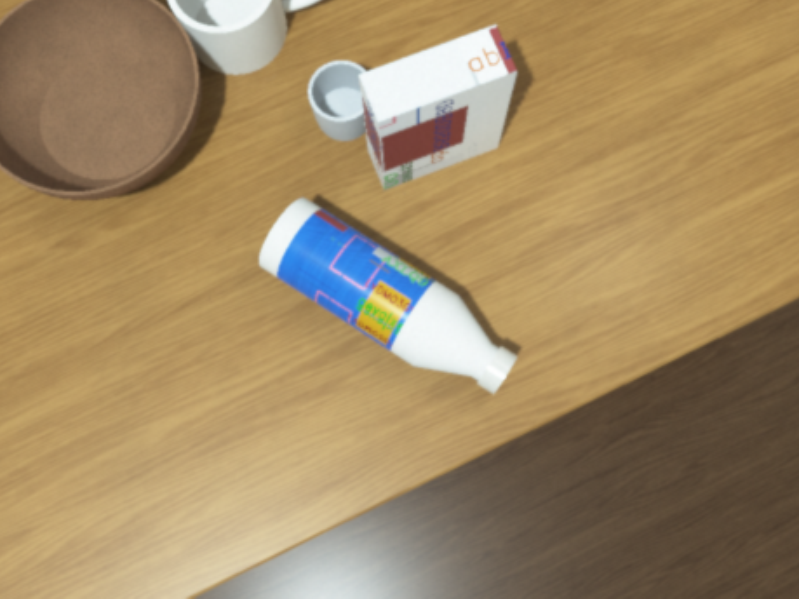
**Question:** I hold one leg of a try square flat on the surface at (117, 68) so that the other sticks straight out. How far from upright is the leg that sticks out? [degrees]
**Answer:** 0

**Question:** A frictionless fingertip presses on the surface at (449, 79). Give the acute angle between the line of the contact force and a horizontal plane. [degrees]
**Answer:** 90

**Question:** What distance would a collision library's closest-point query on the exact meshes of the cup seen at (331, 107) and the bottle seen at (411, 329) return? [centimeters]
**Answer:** 5.7

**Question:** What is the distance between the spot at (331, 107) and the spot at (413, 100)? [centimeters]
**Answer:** 14.5

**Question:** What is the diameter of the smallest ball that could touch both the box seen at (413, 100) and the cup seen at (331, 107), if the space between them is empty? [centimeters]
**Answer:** 1.2

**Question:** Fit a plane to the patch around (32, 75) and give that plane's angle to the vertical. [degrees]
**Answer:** 43

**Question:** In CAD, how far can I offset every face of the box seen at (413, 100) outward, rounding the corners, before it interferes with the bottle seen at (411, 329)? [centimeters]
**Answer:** 4.3

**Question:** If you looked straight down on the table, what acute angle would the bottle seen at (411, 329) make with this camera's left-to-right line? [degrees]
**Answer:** 33

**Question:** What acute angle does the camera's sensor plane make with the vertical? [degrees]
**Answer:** 78

